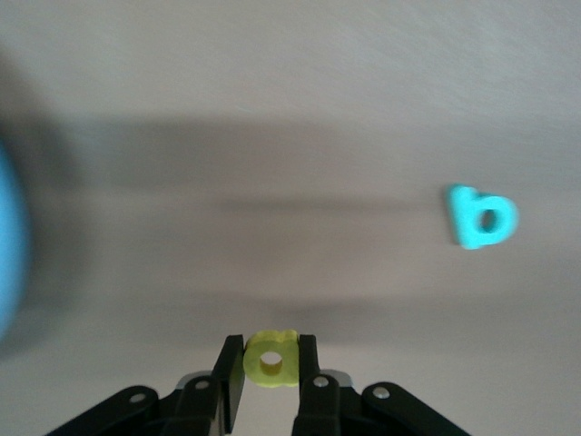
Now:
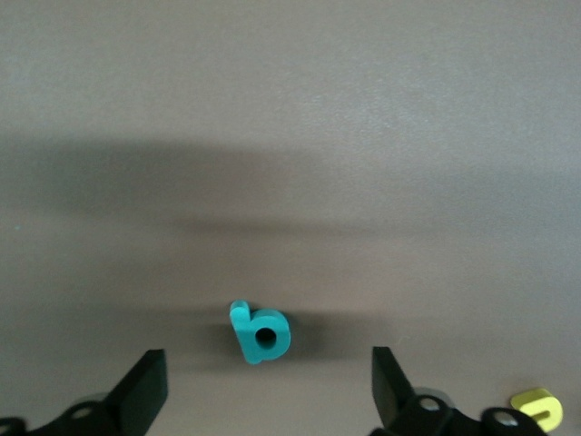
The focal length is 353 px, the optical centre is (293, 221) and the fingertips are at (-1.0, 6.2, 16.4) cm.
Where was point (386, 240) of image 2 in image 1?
out of view
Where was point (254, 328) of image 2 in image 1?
[480, 209]
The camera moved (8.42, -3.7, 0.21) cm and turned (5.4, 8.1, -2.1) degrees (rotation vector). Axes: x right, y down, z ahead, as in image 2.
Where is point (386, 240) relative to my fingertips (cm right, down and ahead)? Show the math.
In image 1: out of view, so can't triangulate
Estimated depth: about 17.0 cm
Right of the camera = (x - centre x) * depth / focal length = (386 - 293) * 17.0 / 353 = 4.5 cm
Down from the camera = (y - centre y) * depth / focal length = (240 - 221) * 17.0 / 353 = 0.9 cm
From the fingertips = (right, down, depth) - fingertips = (4.5, 0.9, 17.0) - (-1.0, 6.2, 16.4) = (5.5, -5.3, 0.6) cm
Would the fingertips close on that exact spot? no
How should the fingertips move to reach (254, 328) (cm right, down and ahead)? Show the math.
In image 1: (480, 209)
Lens distortion: small
Without the rotation = (480, 209) rotated by (-5.4, -8.1, 2.1) degrees = (420, 248)
Parallax in x = 420 - 254 = 166 px
Pixels from centre = 420 - 293 = 127 px
Depth = (focal length * move right - pixels from centre * move ahead) / parallax = (353 * 8.42 - 127 * 0.21) / 166 = (2972.26 - 26.67) / 166 = 2945.59 / 166 = 17.7 cm
Right of the camera = (x - centre x) * depth / focal length = (254 - 293) * 17.7 / 353 = -2.0 cm
Down from the camera = (y - centre y) * depth / focal length = (328 - 221) * 17.7 / 353 = 5.4 cm
From the fingertips = (right, down, depth) - fingertips = (-2.0, 5.4, 17.7) - (-1.0, 6.2, 16.4) = (-1.0, -0.8, 1.3) cm
Would the fingertips close on that exact spot? maybe
